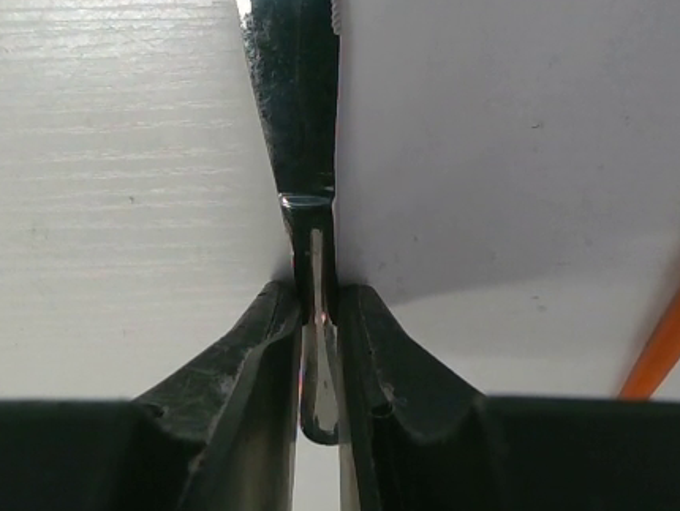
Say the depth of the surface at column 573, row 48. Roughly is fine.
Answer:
Estimated at 10 centimeters.
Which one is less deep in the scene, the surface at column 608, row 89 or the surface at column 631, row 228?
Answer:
The surface at column 608, row 89 is the nearer one.
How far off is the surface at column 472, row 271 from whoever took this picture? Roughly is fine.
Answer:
Approximately 14 centimeters.
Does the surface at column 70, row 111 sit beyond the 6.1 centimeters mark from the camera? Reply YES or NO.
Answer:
YES
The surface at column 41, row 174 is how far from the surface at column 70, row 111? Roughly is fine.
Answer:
It comes to 2 centimeters.
